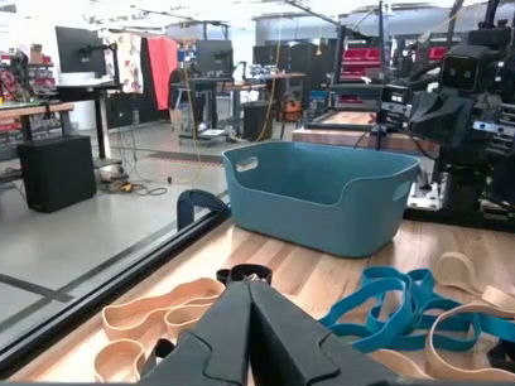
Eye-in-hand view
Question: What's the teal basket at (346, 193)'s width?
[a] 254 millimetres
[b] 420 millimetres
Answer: [a]

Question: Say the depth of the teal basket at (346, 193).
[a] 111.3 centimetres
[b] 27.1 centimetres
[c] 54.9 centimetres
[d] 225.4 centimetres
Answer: [c]

